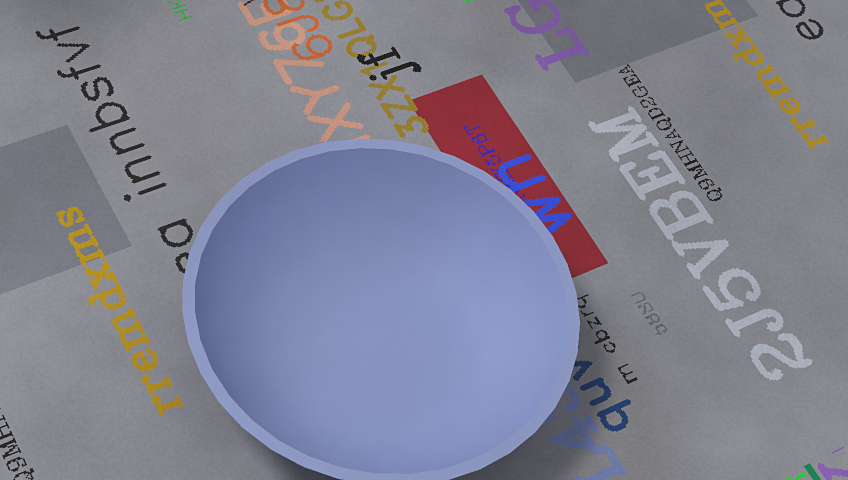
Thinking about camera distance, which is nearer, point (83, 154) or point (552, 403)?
point (552, 403)

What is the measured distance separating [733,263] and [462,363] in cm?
8.7

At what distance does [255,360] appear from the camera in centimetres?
45.2

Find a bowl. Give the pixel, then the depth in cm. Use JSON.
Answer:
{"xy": [380, 311], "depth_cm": 46.8}

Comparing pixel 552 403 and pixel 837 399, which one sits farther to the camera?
pixel 837 399

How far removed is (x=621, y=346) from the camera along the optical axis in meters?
0.478

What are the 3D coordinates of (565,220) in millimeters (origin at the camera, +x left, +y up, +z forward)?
(-39, 5, 497)

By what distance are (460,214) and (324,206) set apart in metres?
0.036

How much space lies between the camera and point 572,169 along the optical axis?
0.507 m

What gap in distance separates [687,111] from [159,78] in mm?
152

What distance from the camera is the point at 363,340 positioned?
0.462 metres

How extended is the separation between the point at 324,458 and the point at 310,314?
1.87 inches

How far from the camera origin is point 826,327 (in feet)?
1.612

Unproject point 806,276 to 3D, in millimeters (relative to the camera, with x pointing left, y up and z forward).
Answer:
(-106, -10, 499)

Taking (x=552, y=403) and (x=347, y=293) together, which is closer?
(x=552, y=403)

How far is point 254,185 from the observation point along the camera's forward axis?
45.7 centimetres

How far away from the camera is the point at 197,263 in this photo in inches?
17.39

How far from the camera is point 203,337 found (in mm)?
434
